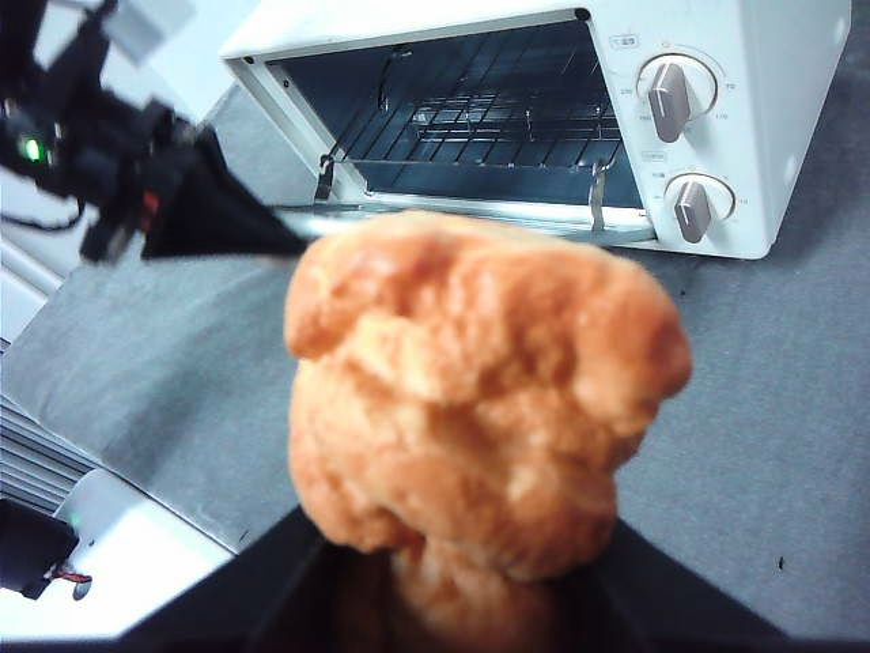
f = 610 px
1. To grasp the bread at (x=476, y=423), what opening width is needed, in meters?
0.045 meters
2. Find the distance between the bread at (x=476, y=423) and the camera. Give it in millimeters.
72 millimeters
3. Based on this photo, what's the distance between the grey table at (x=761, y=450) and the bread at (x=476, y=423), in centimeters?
31.0 centimeters
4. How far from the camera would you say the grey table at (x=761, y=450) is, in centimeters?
32.9 centimeters
